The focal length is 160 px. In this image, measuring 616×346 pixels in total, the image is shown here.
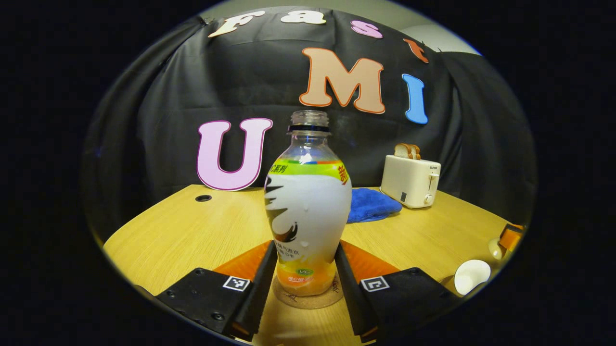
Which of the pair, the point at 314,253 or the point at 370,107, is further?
the point at 370,107

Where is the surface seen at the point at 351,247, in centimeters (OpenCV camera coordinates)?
(4.0, 7.3, 12.1)

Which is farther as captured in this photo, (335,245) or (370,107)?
(370,107)

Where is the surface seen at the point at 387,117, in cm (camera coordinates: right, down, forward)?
(33.8, -28.2, 53.8)

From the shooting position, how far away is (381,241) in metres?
0.243

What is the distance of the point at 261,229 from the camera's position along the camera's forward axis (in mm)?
287

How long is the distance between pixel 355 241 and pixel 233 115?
573mm

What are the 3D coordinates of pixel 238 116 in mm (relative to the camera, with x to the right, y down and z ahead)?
(-245, -246, 479)

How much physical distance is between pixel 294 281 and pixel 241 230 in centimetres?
20.1

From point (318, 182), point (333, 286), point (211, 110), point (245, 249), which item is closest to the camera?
point (318, 182)

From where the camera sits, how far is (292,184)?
8.6 centimetres

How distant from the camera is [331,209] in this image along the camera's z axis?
88 millimetres

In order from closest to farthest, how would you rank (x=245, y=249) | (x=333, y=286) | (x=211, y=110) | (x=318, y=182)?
(x=318, y=182)
(x=333, y=286)
(x=245, y=249)
(x=211, y=110)

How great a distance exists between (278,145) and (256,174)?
13.9 centimetres

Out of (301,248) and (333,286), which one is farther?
(333,286)

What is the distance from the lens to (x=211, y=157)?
1.595ft

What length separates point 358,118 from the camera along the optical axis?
1.711 ft

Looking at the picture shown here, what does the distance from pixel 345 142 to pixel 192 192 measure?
597 mm

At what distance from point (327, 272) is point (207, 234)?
249mm

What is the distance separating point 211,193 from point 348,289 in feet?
1.714

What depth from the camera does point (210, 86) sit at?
0.418 m

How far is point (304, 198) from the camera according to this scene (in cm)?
8.5

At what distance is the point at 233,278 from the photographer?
0.213ft
